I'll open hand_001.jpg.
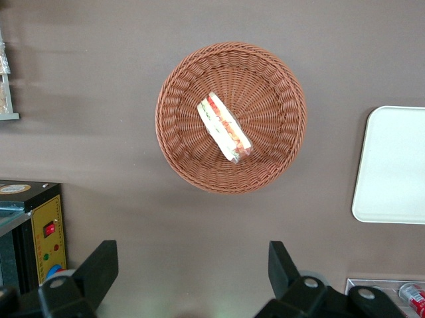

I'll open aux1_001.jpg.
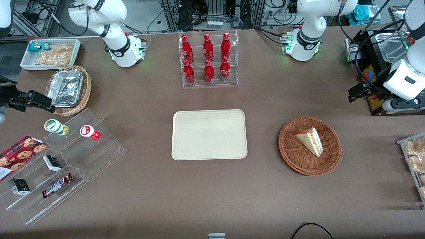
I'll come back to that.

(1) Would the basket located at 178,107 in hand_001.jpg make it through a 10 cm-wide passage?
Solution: Nope.
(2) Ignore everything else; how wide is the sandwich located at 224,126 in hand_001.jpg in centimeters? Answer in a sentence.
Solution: The real width of the sandwich located at 224,126 in hand_001.jpg is roughly 5.2 cm.
